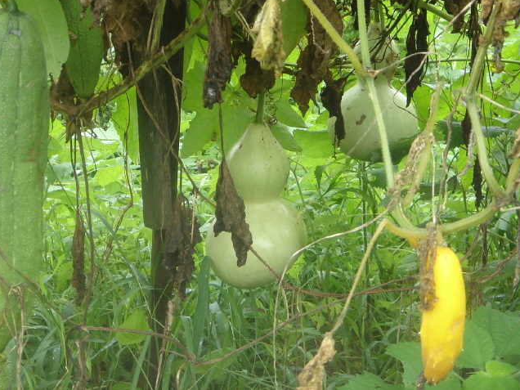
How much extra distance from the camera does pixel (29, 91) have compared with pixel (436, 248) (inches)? Pixel (29, 91) sits 13.4 inches further back.
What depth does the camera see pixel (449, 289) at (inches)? 40.0 inches from the camera.
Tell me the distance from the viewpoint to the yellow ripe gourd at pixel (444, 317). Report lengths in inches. 39.9 inches.
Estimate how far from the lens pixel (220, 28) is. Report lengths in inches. About 58.4 inches.
